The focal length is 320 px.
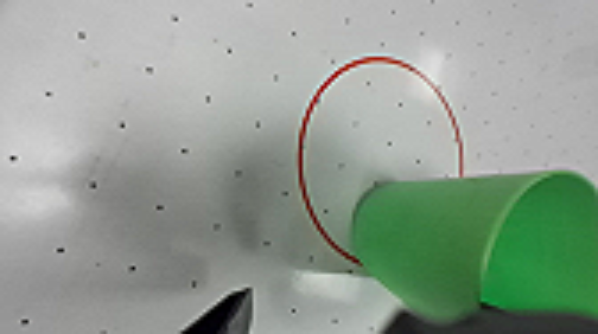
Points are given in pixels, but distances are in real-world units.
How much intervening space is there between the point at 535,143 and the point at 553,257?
0.144 meters

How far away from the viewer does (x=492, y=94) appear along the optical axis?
0.776 feet

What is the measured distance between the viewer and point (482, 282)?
103 millimetres

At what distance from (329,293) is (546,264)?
4.07 inches

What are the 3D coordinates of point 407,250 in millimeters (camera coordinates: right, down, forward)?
(45, 35, 135)

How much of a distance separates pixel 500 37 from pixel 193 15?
0.221m

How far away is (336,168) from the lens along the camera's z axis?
6.85 inches

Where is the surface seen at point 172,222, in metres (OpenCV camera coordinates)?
(-0.054, 0.023, 0.138)

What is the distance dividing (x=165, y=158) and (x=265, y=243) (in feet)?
0.200

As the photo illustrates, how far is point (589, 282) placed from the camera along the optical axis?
136 mm

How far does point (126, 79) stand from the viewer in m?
0.131

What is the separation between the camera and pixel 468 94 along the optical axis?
0.223m

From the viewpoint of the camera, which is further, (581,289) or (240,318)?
(581,289)

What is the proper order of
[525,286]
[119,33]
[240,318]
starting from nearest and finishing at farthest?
[240,318] → [119,33] → [525,286]

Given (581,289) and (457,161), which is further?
(457,161)

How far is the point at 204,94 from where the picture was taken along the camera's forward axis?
145 millimetres

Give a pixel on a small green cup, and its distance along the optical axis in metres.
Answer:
(482,243), 0.106 metres

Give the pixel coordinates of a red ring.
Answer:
(382, 151)

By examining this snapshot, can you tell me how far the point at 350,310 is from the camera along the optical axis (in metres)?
0.176
